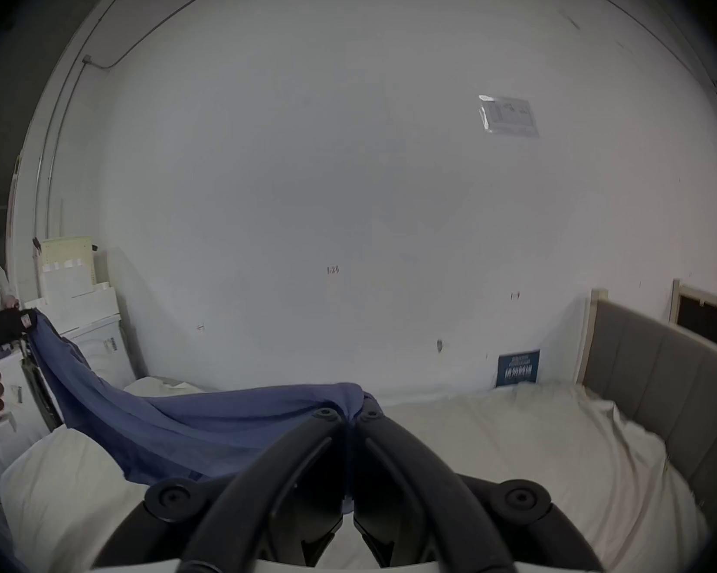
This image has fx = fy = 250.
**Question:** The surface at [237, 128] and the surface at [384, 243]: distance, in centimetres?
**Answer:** 75.8 centimetres

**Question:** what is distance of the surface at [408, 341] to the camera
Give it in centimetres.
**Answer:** 82.2 centimetres

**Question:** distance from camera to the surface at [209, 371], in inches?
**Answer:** 38.5 inches

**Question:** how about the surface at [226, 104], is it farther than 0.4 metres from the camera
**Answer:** yes

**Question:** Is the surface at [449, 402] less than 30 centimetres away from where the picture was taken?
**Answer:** no

